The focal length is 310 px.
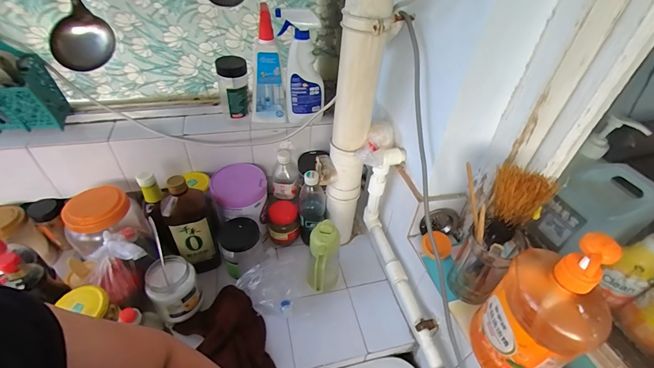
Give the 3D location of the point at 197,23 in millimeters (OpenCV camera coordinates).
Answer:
(-257, -319, 622)

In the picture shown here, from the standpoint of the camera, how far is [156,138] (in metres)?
0.684

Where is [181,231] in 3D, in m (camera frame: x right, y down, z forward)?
(-0.304, 0.099, 0.652)

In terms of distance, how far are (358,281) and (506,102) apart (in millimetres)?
500

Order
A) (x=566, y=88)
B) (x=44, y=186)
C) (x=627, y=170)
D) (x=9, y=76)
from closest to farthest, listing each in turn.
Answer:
(x=566, y=88), (x=627, y=170), (x=9, y=76), (x=44, y=186)

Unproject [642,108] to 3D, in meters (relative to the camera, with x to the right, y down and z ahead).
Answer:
(1.133, -0.273, 1.127)

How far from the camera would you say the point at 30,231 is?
0.695 metres

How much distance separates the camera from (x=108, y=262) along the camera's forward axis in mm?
590

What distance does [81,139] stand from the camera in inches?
25.59

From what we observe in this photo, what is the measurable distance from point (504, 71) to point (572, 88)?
89mm

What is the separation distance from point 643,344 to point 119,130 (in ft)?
3.227

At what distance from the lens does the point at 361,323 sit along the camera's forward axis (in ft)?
2.243

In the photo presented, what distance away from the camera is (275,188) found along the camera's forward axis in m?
0.799

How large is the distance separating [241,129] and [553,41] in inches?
23.76

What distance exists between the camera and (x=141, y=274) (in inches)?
24.46

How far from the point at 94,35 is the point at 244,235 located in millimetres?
467

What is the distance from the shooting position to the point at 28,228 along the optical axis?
2.262ft

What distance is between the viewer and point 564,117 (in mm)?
451

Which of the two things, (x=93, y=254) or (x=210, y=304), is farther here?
(x=210, y=304)

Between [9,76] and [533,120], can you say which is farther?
[9,76]

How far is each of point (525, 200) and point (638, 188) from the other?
212 mm

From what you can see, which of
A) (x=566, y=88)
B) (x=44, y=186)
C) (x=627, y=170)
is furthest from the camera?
(x=44, y=186)

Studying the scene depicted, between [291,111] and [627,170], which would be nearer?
[627,170]
